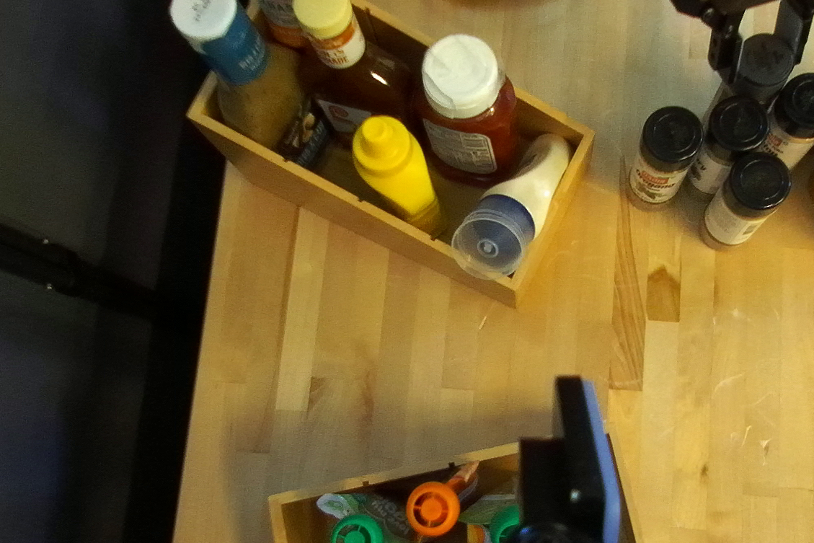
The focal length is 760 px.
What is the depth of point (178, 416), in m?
0.832
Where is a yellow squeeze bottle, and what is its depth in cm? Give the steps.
Pixel: (391, 164)
Endpoints: (381, 193), (424, 158)
Span in pixels = sqrt((424 - 381)^2 + (193 - 158)^2) = 55 px
Real span: about 4.0 cm
Distance from the camera = focal length * real span / span in pixels = 760 * 4.0 / 55 = 55.3 cm
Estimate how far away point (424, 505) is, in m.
0.458
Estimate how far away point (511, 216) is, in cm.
54.9
